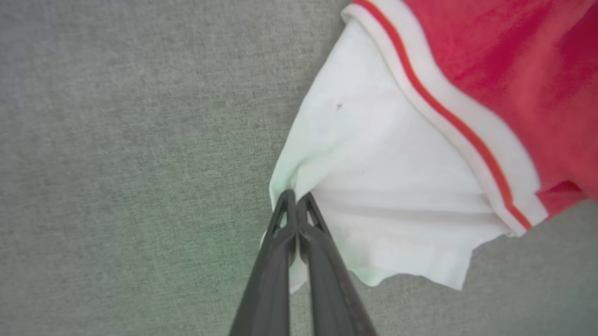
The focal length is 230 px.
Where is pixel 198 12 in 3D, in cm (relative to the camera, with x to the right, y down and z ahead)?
(-4.2, -6.2, 9.5)

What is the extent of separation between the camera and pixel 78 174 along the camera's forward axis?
99mm

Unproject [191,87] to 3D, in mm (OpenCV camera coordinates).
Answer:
(-46, -32, 98)

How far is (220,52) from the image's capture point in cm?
9.7

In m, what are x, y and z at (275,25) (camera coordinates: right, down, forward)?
(-0.010, -0.057, 0.097)

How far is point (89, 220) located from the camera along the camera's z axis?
10.1cm

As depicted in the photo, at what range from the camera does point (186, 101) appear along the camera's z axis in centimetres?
9.8

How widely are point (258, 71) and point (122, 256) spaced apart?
0.106 metres

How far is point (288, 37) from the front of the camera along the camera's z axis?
0.098m

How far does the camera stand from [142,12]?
94mm

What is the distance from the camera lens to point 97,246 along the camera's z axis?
10.3 centimetres

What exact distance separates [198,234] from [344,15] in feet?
0.380

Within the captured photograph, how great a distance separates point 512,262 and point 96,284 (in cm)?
21.5

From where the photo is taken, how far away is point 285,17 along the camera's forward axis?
0.097 metres

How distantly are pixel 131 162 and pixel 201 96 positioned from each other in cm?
4.3

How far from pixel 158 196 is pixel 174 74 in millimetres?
54

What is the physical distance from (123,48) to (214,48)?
3.9cm

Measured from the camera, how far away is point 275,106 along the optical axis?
0.100 metres
